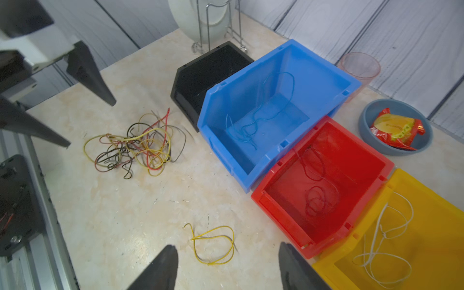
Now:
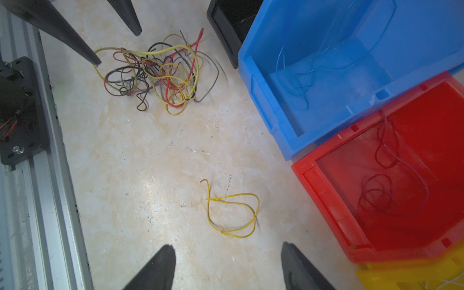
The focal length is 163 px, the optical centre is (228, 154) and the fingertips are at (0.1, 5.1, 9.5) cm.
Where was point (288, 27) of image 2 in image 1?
[227, 102]
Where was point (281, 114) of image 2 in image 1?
[234, 162]
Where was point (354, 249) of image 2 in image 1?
[304, 248]
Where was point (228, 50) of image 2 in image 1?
[190, 120]
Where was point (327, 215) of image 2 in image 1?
[282, 228]
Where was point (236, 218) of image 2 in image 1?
[218, 249]
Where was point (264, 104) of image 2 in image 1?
[221, 156]
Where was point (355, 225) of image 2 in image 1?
[300, 230]
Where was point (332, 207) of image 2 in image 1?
[283, 222]
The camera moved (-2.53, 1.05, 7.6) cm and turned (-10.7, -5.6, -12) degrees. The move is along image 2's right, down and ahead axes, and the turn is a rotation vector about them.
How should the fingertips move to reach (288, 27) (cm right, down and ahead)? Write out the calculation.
In image 1: (227, 102)
Lens distortion: small
With the camera's turn undone = (227, 102) rotated by (10.7, 5.6, 12) degrees = (259, 68)
Disparity in y = 68 − 27 = 41 px
Pixels from centre = 68 − 154 = -86 px
Depth = (focal length × move down − pixels from centre × move ahead) ÷ disparity = (163 × 1.05 − (-86) × 7.6) ÷ 41 = (171.15 − (-653.6)) ÷ 41 = 824.75 ÷ 41 = 20.1 cm
Right of the camera ≈ 7.3 cm
Down from the camera ≈ -14.7 cm
Offset = (right, down, depth) − fingertips = (7.3, -14.7, 20.1) − (0.1, 5.1, 9.5) = (7.2, -19.8, 10.6) cm
Between the fingers? no
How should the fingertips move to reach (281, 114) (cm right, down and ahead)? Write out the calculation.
In image 1: (234, 162)
Lens distortion: small
With the camera's turn undone = (234, 162) rotated by (10.7, 5.6, 12) degrees = (251, 134)
Disparity in x = 251 − 281 = -30 px
Pixels from centre = 251 − 228 = 23 px
Depth = (focal length × move right − pixels from centre × move ahead) ÷ disparity = (163 × (-2.53) − 23 × 7.6) ÷ (-30) = (-412.39 − 174.8) ÷ (-30) = -587.19 ÷ (-30) = 19.6 cm
Right of the camera ≈ 6.3 cm
Down from the camera ≈ -4.5 cm
Offset = (right, down, depth) − fingertips = (6.3, -4.5, 19.6) − (0.1, 5.1, 9.5) = (6.2, -9.6, 10.1) cm
Between the fingers? no
